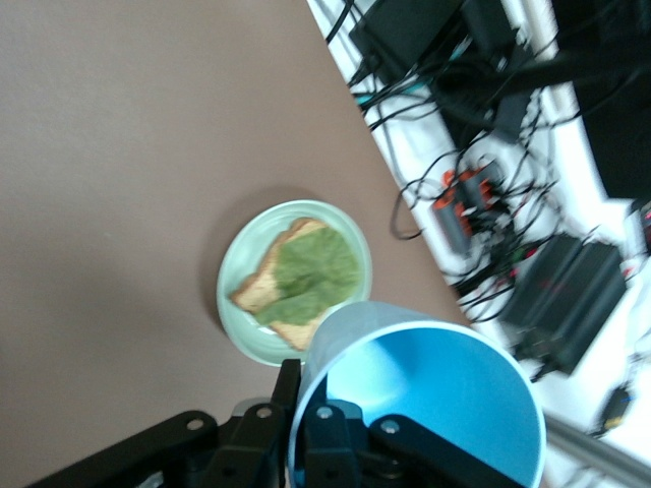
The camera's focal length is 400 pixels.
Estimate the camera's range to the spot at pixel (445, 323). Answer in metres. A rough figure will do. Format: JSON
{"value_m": 0.13}
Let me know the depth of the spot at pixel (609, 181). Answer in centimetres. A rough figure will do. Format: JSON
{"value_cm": 58}
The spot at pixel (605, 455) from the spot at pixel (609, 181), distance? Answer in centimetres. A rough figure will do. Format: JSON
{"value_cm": 42}
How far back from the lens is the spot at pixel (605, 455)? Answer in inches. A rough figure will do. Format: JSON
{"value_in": 24}
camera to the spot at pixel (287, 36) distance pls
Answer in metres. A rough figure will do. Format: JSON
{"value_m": 0.44}
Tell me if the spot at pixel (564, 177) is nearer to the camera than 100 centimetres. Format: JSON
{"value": true}
